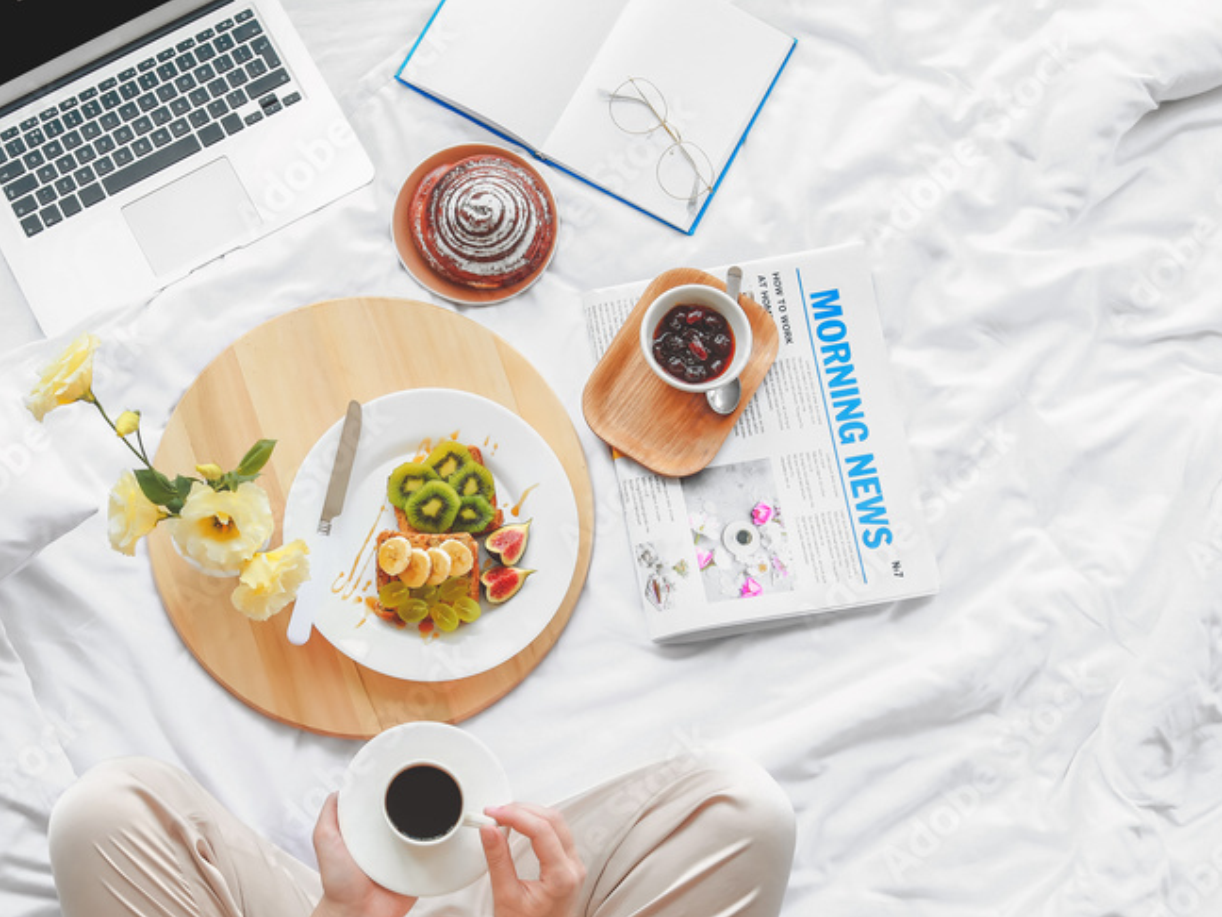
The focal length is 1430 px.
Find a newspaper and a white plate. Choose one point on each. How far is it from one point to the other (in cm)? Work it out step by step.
Newspaper: at (783, 470), depth ≈ 125.3 cm
White plate: at (376, 514), depth ≈ 115.6 cm
Gap across the image ≈ 35.4 cm
Depth gap = 125.3 - 115.6 = 9.7 cm
Straight-line distance = √(gap across the image² + depth gap²) = √(35.4² + 9.7²) = 36.7 cm
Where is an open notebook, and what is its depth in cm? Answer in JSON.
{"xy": [591, 50], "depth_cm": 133.1}
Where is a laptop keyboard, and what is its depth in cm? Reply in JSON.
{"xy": [138, 121], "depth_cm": 127.7}
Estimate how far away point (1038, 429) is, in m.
1.25
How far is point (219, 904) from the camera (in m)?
1.12
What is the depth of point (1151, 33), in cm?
125.6
